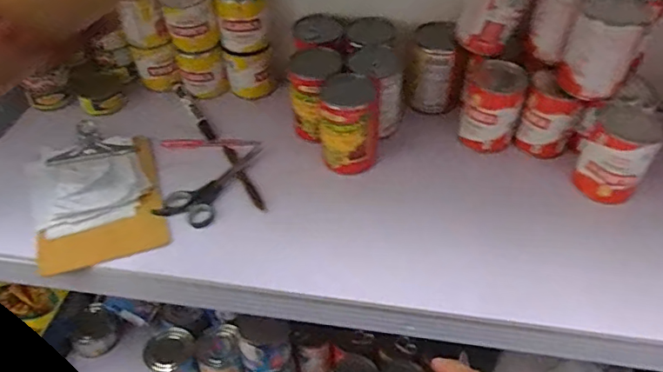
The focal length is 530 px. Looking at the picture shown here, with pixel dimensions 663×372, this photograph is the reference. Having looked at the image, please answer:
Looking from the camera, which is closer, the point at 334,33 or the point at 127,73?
the point at 334,33

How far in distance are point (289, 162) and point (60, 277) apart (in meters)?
0.309

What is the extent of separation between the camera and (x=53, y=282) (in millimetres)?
603

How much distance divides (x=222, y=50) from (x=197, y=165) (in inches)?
7.19

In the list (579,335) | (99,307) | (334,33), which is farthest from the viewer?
(99,307)

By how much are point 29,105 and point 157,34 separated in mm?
216

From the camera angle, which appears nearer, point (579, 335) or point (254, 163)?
point (579, 335)

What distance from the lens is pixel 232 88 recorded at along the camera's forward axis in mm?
805

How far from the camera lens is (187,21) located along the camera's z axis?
0.724 meters

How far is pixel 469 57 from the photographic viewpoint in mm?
712

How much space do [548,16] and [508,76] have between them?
99mm

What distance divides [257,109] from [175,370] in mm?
460

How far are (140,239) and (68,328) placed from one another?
17.90 inches

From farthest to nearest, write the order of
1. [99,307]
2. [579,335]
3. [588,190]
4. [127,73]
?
[99,307], [127,73], [588,190], [579,335]

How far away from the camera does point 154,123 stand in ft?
2.495

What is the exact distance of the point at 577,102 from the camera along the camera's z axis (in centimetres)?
65.1

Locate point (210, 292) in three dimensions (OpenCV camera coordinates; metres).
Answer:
(-0.136, 0.121, 0.598)

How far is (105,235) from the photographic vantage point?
24.37 inches

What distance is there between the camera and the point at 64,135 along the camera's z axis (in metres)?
0.720

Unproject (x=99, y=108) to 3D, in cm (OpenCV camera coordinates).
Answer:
(-34.3, -11.5, 78.2)

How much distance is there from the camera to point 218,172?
2.264 ft

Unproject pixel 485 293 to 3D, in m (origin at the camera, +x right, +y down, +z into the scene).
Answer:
(0.215, 0.151, 0.740)

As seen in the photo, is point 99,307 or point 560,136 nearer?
point 560,136
